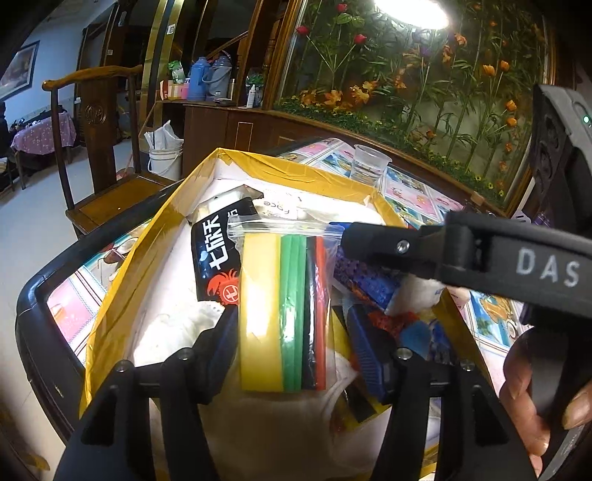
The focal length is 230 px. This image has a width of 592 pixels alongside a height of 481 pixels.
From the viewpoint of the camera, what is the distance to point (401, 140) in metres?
1.197

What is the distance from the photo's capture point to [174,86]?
1307 mm

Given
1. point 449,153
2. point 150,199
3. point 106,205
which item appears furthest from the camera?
point 449,153

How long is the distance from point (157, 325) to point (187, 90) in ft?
6.230

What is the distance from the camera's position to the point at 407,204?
430 millimetres

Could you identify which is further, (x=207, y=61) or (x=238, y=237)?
(x=207, y=61)

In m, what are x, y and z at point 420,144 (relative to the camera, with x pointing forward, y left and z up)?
(1.157, -0.785, 0.655)

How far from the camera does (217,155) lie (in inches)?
10.18

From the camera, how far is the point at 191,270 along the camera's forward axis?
6.19 inches

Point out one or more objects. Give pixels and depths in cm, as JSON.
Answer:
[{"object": "box", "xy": [122, 274], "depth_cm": 9.3}]

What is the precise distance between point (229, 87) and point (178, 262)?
169.2 centimetres

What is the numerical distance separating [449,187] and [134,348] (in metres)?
1.529

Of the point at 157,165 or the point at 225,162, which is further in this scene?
the point at 157,165

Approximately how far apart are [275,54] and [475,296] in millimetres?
1642

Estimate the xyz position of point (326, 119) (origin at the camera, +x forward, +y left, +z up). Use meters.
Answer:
(1.269, -0.198, 0.819)

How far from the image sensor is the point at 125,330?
0.092 meters

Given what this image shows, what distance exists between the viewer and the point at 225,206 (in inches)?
6.36

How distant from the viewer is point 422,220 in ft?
1.268
